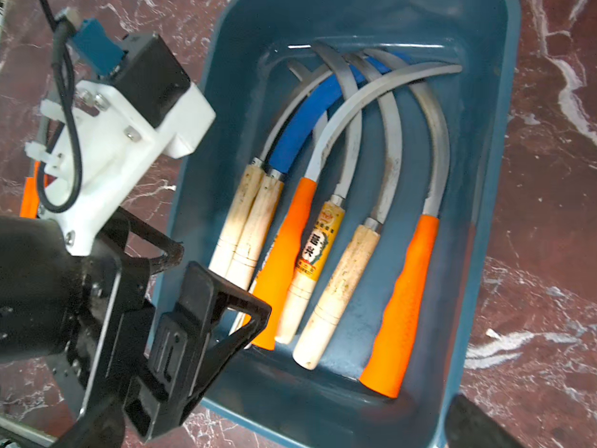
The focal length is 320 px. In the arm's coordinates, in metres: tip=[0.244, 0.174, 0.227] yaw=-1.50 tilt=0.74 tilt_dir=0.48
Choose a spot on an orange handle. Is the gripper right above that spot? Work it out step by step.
Orange handle: pixel (383, 374)
Where the gripper would land: (363, 335)
Offset right in the image ≈ 0.017 m
Offset up in the image ≈ -0.026 m
Image right, in the arm's axes = (cos(yaw), sin(yaw)) = (cos(-1.50), sin(-1.50)) = (0.071, -0.997)
Image up, in the arm's axes = (-sin(yaw), cos(yaw)) = (0.997, 0.071)
Move = offset right × image right + offset up × image up = 0.017 × (0.071, -0.997) + (-0.026) × (0.997, 0.071) = (-0.025, -0.019) m
Goal = tip + move = (0.244, 0.174) + (-0.025, -0.019) = (0.219, 0.155) m
Length of the move = √((-0.025)² + (-0.019)²) = 0.031 m
Lined up (within 0.02 m)? 0.031 ≥ 0.02, so no
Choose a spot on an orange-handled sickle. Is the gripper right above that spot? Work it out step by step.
Orange-handled sickle: pixel (393, 344)
Where the gripper would land: (363, 335)
Offset right in the image ≈ 0.027 m
Offset up in the image ≈ -0.004 m
Image right, in the arm's axes = (cos(yaw), sin(yaw)) = (cos(-1.50), sin(-1.50)) = (0.071, -0.997)
Image up, in the arm's axes = (-sin(yaw), cos(yaw)) = (0.997, 0.071)
Move = offset right × image right + offset up × image up = 0.027 × (0.071, -0.997) + (-0.004) × (0.997, 0.071) = (-0.002, -0.027) m
Goal = tip + move = (0.244, 0.174) + (-0.002, -0.027) = (0.242, 0.147) m
Length of the move = √((-0.002)² + (-0.027)²) = 0.027 m
Lined up (within 0.02 m)? 0.027 ≥ 0.02, so no
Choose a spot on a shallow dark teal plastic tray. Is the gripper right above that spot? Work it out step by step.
Shallow dark teal plastic tray: pixel (438, 9)
Where the gripper would land: (363, 335)
Offset right in the image ≈ 0.077 m
Offset up in the image ≈ 0.257 m
Image right, in the arm's axes = (cos(yaw), sin(yaw)) = (cos(-1.50), sin(-1.50)) = (0.071, -0.997)
Image up, in the arm's axes = (-sin(yaw), cos(yaw)) = (0.997, 0.071)
Move = offset right × image right + offset up × image up = 0.077 × (0.071, -0.997) + 0.257 × (0.997, 0.071) = (0.262, -0.059) m
Goal = tip + move = (0.244, 0.174) + (0.262, -0.059) = (0.506, 0.115) m
Length of the move = √(0.262² + (-0.059)²) = 0.269 m
Lined up (within 0.02 m)? 0.269 ≥ 0.02, so no
